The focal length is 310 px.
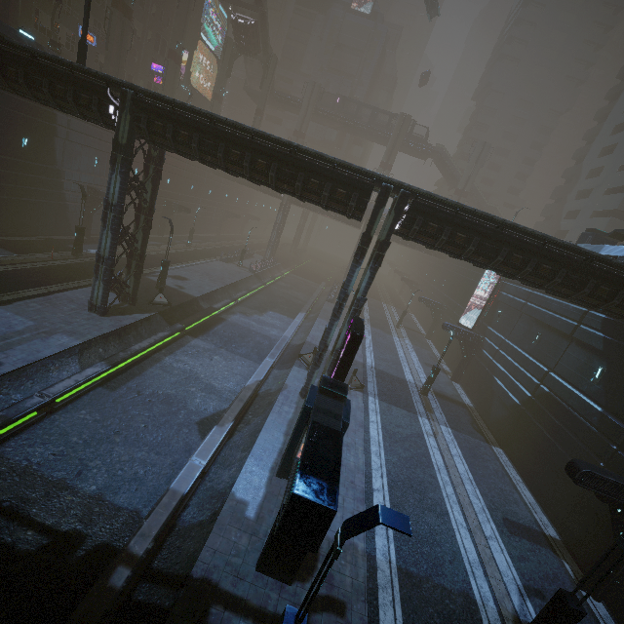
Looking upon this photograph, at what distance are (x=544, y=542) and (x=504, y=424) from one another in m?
8.28

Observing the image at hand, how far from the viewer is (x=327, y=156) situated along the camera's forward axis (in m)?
13.3

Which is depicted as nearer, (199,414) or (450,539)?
(450,539)

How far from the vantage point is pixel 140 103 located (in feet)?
47.8

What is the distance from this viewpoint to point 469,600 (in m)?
10.2

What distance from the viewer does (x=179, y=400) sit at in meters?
15.8

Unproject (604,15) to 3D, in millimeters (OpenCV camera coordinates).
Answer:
(53348, -54239, 57000)

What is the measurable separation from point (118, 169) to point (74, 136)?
53.2 ft

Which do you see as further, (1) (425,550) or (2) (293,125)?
(2) (293,125)

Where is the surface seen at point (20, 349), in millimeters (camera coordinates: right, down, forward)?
(-12761, 1646, 13680)

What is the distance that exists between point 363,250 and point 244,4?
160 feet

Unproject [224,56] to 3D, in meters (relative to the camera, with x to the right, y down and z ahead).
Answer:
(-13.87, -40.68, 49.59)

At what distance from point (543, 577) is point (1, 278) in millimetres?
30709

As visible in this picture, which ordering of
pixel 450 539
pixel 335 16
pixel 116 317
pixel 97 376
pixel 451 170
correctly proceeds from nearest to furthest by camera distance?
pixel 450 539 → pixel 97 376 → pixel 116 317 → pixel 451 170 → pixel 335 16

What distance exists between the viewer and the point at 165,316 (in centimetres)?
2217

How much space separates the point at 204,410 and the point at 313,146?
67.5 m

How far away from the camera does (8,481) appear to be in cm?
977

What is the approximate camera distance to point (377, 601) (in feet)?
30.3

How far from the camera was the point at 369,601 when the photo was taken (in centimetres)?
915

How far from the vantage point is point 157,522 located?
9477 millimetres

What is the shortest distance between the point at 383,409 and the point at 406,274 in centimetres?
5279

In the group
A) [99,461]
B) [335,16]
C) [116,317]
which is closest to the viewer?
[99,461]

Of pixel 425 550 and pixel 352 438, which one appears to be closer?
pixel 425 550
